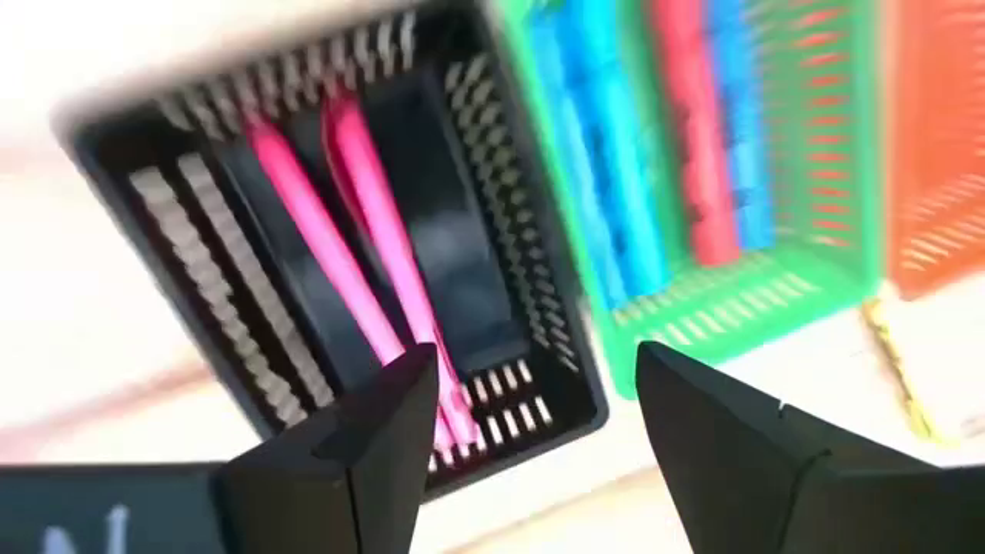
**If the photo is flipped horizontally, on which side of the blue marker at (x=730, y=31) would the pink marker at (x=350, y=148) appear: right or left?**
right

**If a loop walks image rows from top to bottom, which of the blue marker at (x=730, y=31) or the pink marker at (x=350, y=148) does it hit last?**
the pink marker

**After swapping the blue marker at (x=730, y=31) with the pink marker at (x=350, y=148), is the pink marker at (x=350, y=148) on the left or right side of the blue marker at (x=730, y=31), as seen by the camera?**
right

